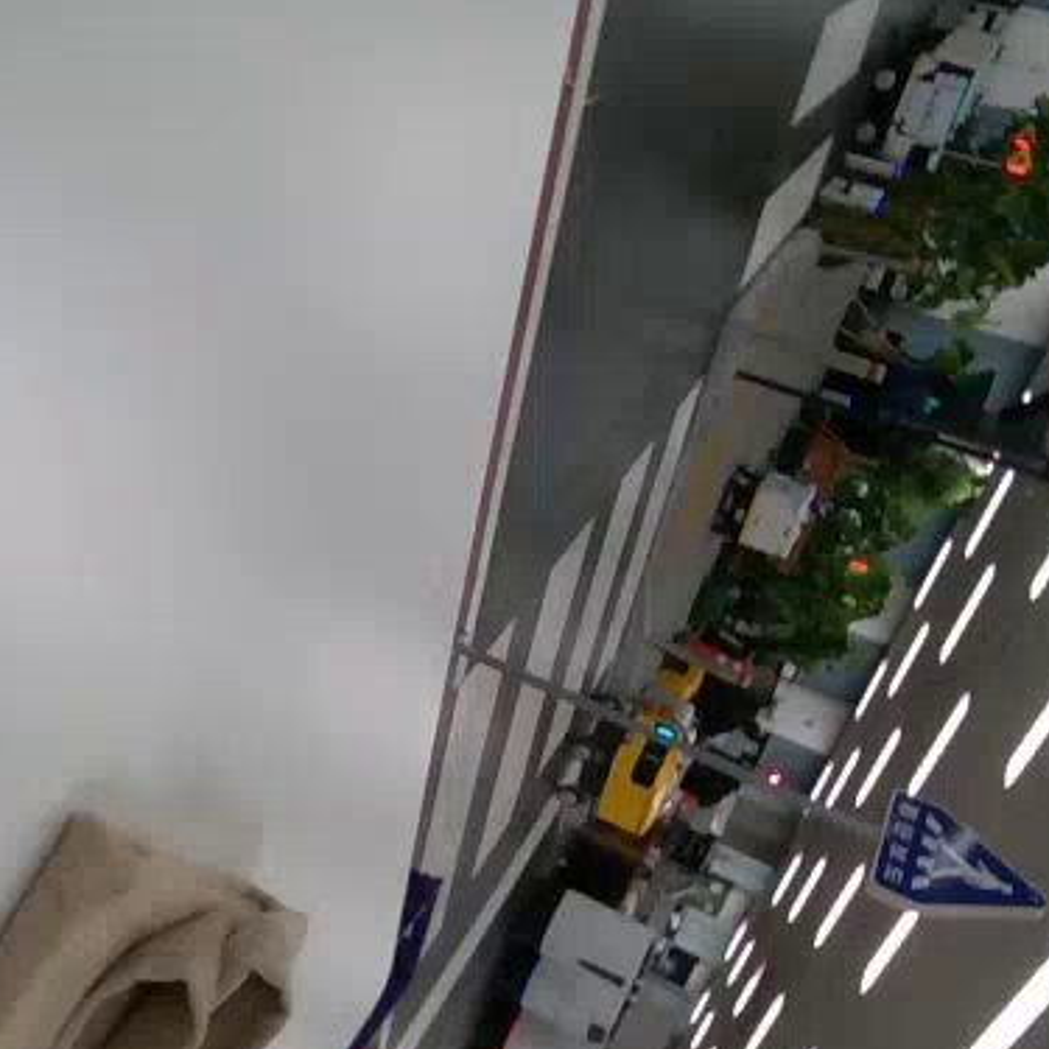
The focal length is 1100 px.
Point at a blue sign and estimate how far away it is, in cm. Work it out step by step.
Position in the image: (938, 868)
Opposite edges: (881, 845), (1029, 888)
Apparent size = sqrt((1029 - 881)**2 + (888 - 845)**2) = 154 px
Real size ~ 48.4 cm
Distance = focal length * real size / apparent size = 1100 * 48.4 / 154 = 345.7 cm
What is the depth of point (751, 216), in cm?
568.0
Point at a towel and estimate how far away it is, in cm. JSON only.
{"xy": [130, 991], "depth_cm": 45.2}
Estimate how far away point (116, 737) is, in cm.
42.4
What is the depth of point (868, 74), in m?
7.178
